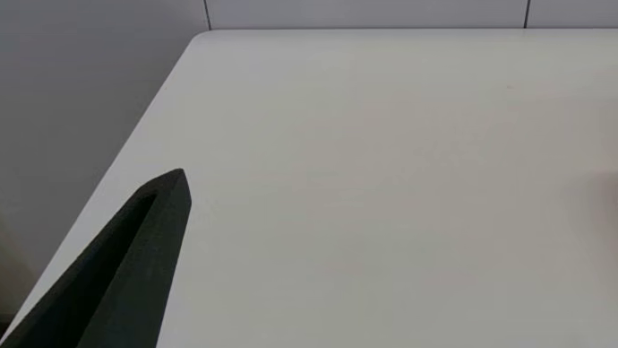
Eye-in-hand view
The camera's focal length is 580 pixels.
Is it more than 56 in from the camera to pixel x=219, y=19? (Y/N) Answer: N
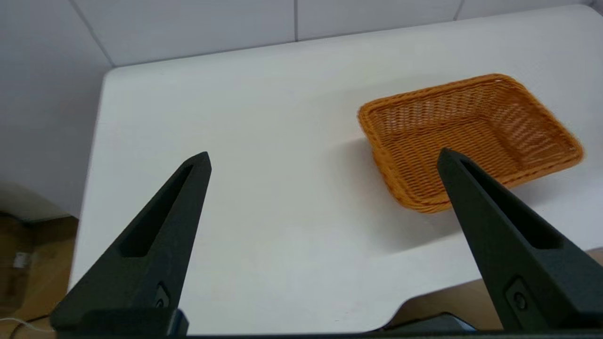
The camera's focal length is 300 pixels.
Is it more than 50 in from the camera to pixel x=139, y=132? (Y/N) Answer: N
